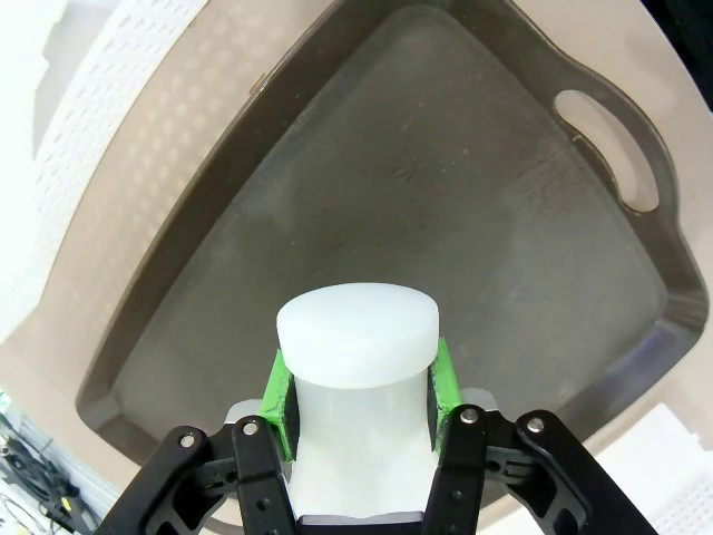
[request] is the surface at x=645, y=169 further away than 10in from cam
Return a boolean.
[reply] false
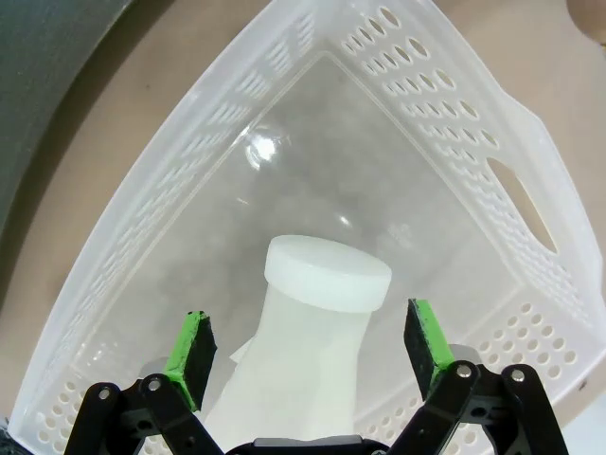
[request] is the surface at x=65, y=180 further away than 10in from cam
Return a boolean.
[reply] false
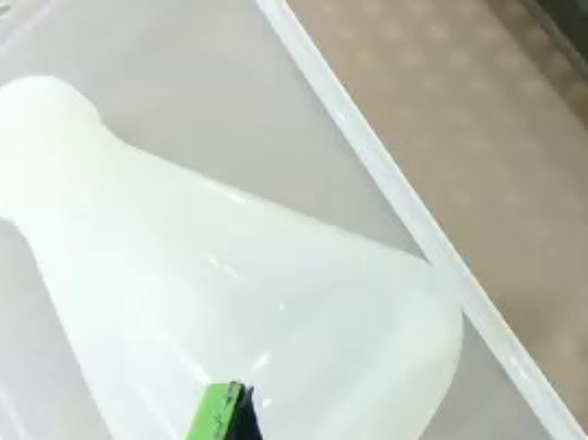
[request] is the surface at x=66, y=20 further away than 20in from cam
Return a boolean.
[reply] false
